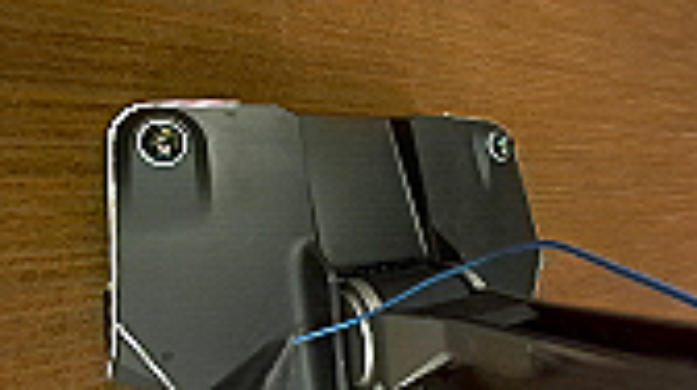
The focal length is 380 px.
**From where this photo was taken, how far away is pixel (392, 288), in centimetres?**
Depth: 42.4 cm.

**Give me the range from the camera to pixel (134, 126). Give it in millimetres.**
421 mm, roughly.

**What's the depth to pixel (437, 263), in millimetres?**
Roughly 520 mm from the viewpoint.

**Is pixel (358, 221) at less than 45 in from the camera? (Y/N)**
Y

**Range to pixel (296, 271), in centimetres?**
Pixel (296, 271) sits about 46.2 cm away.

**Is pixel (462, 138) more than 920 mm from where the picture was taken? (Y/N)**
N

